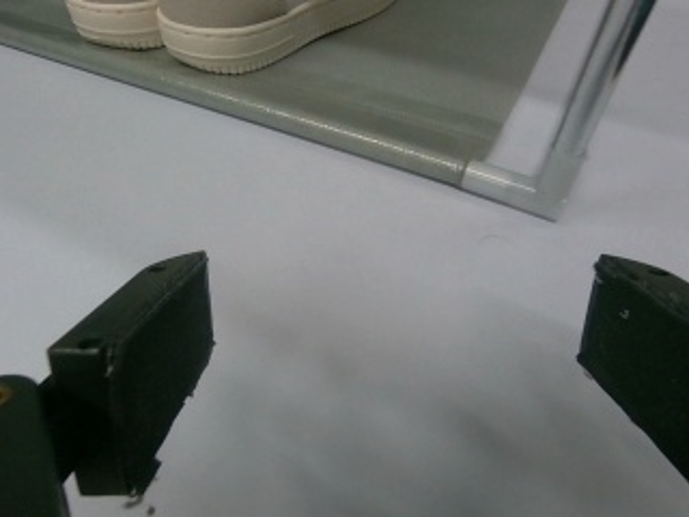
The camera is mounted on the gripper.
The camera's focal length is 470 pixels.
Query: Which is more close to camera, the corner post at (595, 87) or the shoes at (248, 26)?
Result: The corner post.
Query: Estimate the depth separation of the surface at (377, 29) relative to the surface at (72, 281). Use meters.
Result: ~0.107 m.
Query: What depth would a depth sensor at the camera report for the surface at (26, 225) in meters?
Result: ~0.168 m.
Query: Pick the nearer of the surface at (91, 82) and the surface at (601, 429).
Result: The surface at (601, 429).
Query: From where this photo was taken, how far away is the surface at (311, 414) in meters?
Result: ~0.123 m.
